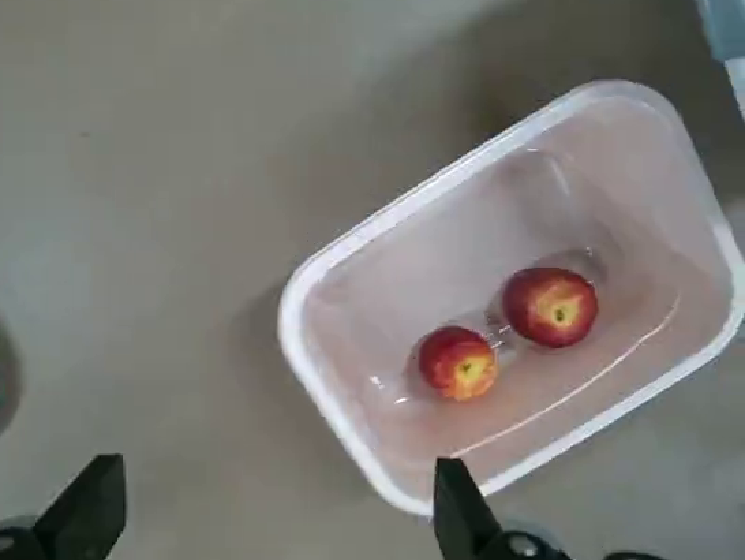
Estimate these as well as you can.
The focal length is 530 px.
Q: what's the forward distance to the red apple at pixel (x=549, y=302) from the fingertips along the gripper's axis
In cm, please. Just the number.
A: 33.3
Q: So is the red apple at pixel (x=549, y=302) left of the fingers, or right of them?
A: right
